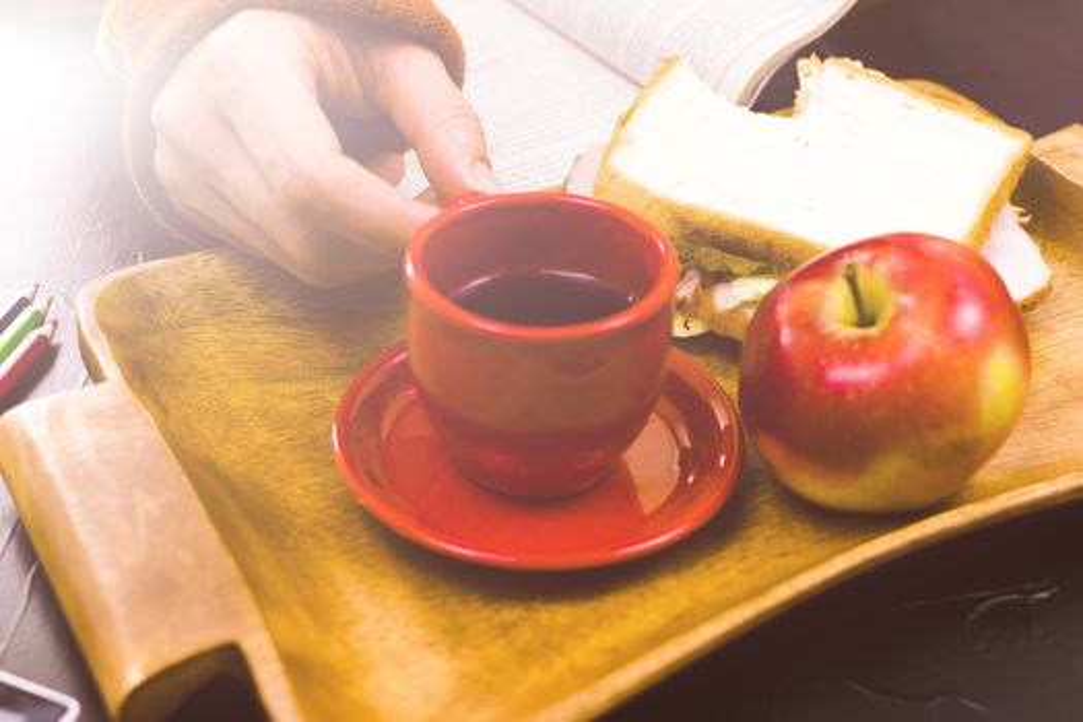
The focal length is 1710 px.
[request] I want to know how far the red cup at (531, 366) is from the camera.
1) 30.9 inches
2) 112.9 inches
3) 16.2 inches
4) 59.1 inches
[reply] 3
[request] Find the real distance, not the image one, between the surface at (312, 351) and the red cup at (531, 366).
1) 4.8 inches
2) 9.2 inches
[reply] 1
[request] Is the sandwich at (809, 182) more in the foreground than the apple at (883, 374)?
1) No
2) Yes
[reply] 1
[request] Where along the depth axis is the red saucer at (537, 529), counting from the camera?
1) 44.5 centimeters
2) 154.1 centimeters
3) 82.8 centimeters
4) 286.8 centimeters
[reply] 1
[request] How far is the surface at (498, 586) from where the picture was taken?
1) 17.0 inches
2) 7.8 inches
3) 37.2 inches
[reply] 1
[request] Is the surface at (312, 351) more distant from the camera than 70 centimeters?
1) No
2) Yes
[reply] 1
